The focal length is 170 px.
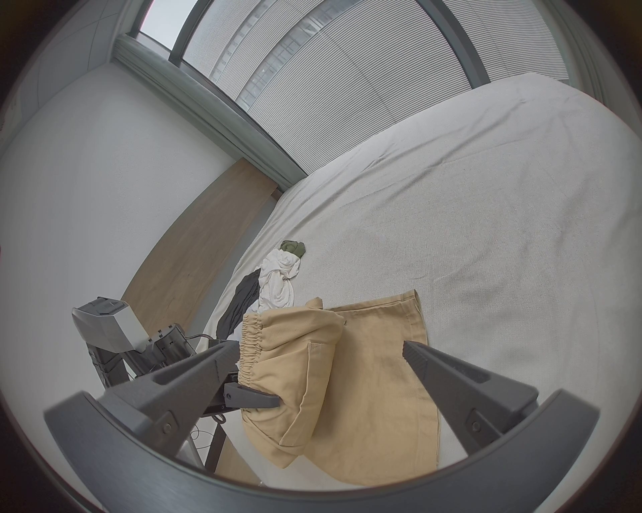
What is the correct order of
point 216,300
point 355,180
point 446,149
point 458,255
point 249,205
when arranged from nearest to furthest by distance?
point 458,255 → point 446,149 → point 355,180 → point 216,300 → point 249,205

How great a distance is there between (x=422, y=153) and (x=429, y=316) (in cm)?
47.7

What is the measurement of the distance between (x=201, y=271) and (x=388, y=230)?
98.8 centimetres

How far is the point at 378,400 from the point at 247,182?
142.7cm

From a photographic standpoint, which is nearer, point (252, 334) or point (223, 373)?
point (223, 373)

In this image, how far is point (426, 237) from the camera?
281 millimetres

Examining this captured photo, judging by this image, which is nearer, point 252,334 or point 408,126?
point 252,334

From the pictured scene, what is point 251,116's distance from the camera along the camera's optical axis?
104.6 centimetres

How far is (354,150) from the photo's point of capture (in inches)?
34.87

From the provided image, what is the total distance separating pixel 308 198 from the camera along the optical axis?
857 millimetres

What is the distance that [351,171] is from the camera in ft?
2.317

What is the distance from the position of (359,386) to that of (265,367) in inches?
5.22

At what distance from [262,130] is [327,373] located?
1.526 m

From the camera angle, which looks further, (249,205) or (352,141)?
(249,205)

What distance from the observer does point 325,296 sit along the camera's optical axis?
0.381 meters

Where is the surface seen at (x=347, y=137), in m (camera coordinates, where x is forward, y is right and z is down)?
(1.005, 0.183, -0.802)

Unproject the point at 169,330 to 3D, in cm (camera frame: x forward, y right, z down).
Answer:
(18.1, -20.7, 10.1)

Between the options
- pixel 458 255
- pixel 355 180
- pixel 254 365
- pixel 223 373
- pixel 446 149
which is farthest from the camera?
pixel 355 180

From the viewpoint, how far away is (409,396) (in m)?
0.165

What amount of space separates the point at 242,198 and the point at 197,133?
28.88 inches

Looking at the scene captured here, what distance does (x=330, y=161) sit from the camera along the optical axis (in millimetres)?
1070

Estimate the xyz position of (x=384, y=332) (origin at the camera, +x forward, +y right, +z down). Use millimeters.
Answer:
(242, 98, 114)

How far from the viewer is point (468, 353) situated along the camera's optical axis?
147 millimetres
